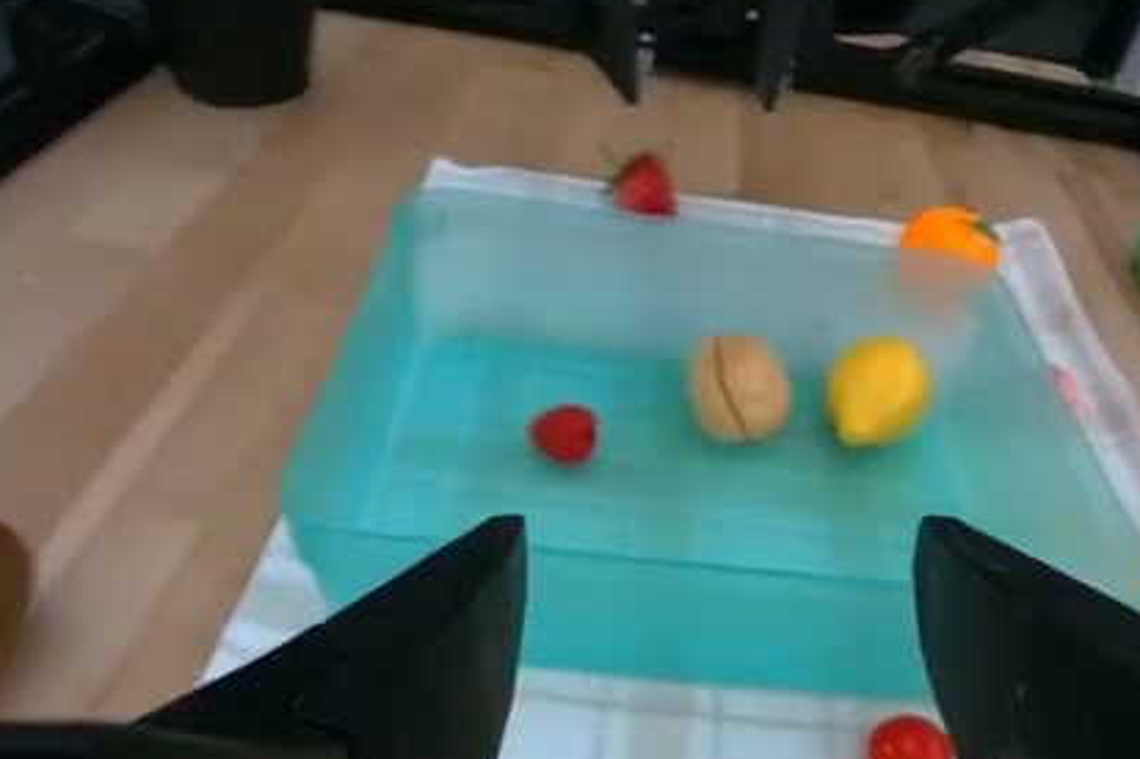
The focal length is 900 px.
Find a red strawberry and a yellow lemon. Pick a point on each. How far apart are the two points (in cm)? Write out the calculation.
Red strawberry: pixel (564, 431), depth ≈ 34.4 cm
Yellow lemon: pixel (884, 379), depth ≈ 36.4 cm
Difference across the image ≈ 13.0 cm
Depth difference = 36.4 − 34.4 = 2.0 cm
Distance = √(difference across the image² + depth difference²) = √(13.0² + 2.0²) = 13.2 cm
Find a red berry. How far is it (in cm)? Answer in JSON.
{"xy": [906, 741], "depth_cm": 26.6}
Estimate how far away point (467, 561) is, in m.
0.091
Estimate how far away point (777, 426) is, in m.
0.360
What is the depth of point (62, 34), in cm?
54.3
